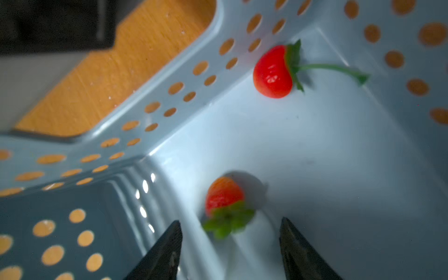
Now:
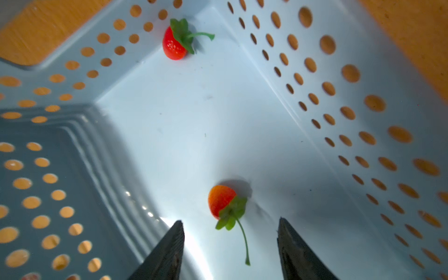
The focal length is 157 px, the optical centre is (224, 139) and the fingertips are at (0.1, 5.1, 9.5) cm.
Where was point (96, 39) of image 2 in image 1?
[166, 91]
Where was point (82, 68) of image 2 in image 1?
[141, 125]
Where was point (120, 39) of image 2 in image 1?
[194, 84]
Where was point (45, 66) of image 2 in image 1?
[98, 134]
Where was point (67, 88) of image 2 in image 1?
[119, 147]
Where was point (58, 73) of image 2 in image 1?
[112, 137]
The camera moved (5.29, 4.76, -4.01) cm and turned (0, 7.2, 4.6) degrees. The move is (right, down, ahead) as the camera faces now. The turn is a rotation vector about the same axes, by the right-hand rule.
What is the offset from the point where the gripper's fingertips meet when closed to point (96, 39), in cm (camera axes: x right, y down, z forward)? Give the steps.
In image 1: (166, 91)
Lens distortion: small, but non-square pixels can throw off triangulation
Estimated depth ≈ 11.2 cm
Right of the camera ≈ -9.2 cm
Down from the camera ≈ -6.7 cm
From the fingertips = (right, down, depth) − fingertips = (-9.2, -6.7, 11.2) − (0.1, 5.1, 9.5) = (-9.3, -11.8, 1.7) cm
Between the fingers? no
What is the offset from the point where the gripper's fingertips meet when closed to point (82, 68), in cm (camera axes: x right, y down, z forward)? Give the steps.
In image 1: (141, 125)
Lens distortion: small
With the camera's turn undone = (141, 125) rotated by (0, -7.2, -4.6) degrees = (113, 132)
Shift in y = 132 − 68 = 64 px
Pixels from centre = 132 − 139 = -7 px
Depth = (focal length × move down − pixels from centre × move ahead) ÷ shift = (157 × 4.76 − (-7) × (-4.01)) ÷ 64 = (747.32 − 28.07) ÷ 64 = 719.25 ÷ 64 = 11.2 cm
Right of the camera ≈ -10.2 cm
Down from the camera ≈ -4.7 cm
From the fingertips = (right, down, depth) − fingertips = (-10.2, -4.7, 11.2) − (0.1, 5.1, 9.5) = (-10.3, -9.8, 1.7) cm
Between the fingers? no
